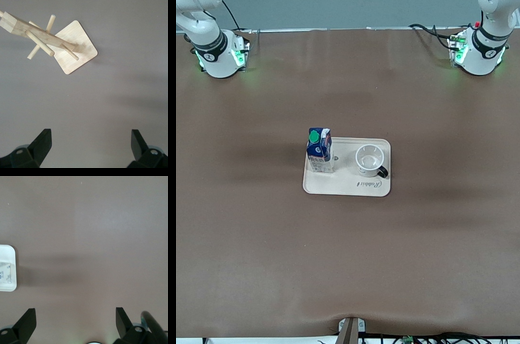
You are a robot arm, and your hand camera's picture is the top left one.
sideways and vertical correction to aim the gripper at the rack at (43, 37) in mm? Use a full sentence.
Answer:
The planar move that aligns the end effector with the rack at (43, 37) is 119 millimeters to the left and 159 millimeters up.
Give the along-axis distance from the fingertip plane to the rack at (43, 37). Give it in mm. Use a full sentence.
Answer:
Measured along the approach axis, the fingertips are short of the rack at (43, 37) by 158 millimeters.
